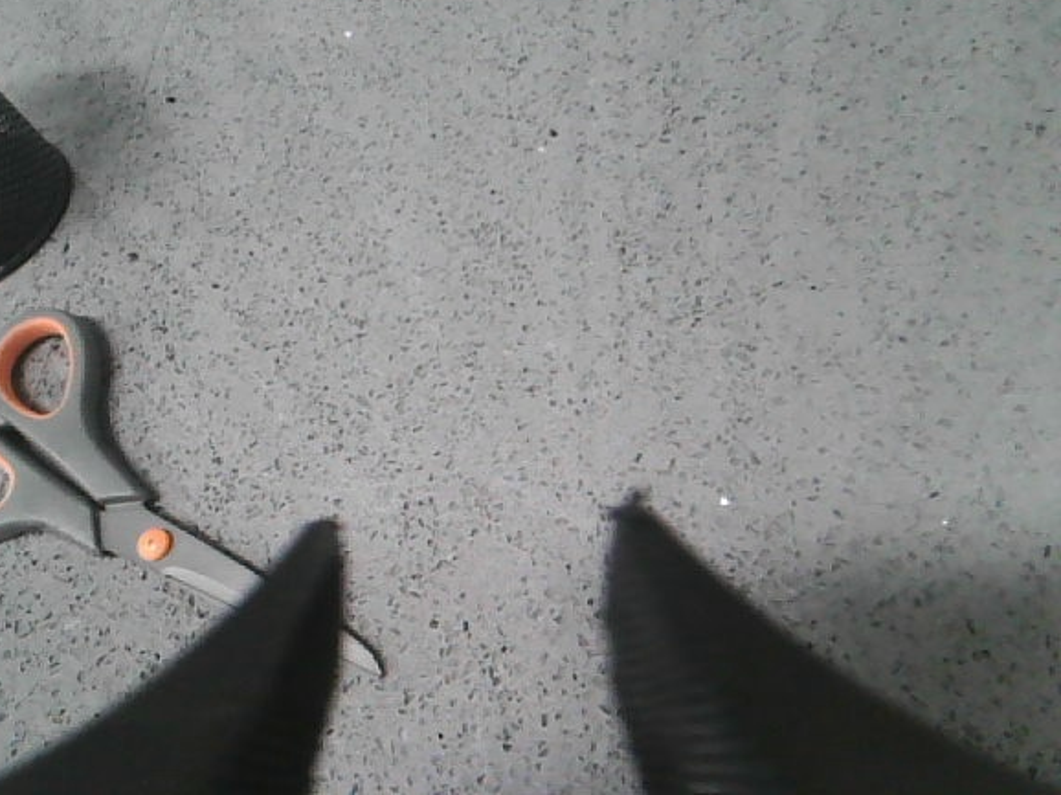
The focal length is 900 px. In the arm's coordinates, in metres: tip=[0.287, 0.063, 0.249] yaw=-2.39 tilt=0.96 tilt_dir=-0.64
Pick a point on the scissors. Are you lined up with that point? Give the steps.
Scissors: at (76, 487)
Going straight down, the gripper lands at: (623, 741)
Offset right in the image ≈ -0.166 m
Offset up in the image ≈ 0.084 m
Image right, in the arm's axes = (cos(yaw), sin(yaw)) = (cos(-2.39), sin(-2.39)) = (-0.731, -0.683)
Image up, in the arm's axes = (-sin(yaw), cos(yaw)) = (0.683, -0.731)
Move = offset right · image right + offset up · image up = -0.166 · (-0.731, -0.683) + 0.084 · (0.683, -0.731) = (0.179, 0.052) m
Goal = tip + move = (0.287, 0.063) + (0.179, 0.052) = (0.466, 0.115) m
Distance to move = √(0.179² + 0.052²) = 0.186 m
Lined up (within 0.02 m)? 0.186 ≥ 0.02, so no
